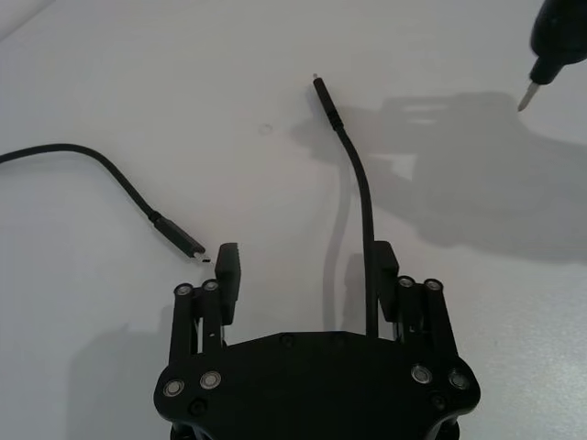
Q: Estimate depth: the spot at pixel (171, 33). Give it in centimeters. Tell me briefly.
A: Depth: 29.3 cm.
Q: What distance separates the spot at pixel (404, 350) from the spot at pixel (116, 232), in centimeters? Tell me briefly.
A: My estimate is 17.5 cm.
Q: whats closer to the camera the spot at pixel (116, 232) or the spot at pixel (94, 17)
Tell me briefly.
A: The nearer one is the spot at pixel (116, 232).
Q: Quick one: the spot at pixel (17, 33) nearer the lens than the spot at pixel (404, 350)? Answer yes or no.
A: no
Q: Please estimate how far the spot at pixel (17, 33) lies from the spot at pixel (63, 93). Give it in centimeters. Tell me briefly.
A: 9.2 cm or so.
